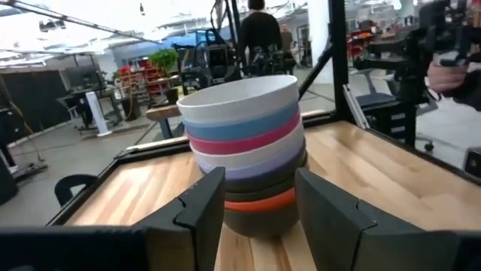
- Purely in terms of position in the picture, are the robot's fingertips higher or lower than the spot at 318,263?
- Higher.
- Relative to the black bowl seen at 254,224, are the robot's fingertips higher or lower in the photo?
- Higher.
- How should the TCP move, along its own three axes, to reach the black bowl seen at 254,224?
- Right by 4mm, down by 146mm, forward by 146mm.
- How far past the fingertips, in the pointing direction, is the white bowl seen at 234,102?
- 141mm.
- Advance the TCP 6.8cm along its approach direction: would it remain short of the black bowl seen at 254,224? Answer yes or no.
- Yes.
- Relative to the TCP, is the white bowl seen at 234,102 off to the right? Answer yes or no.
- No.
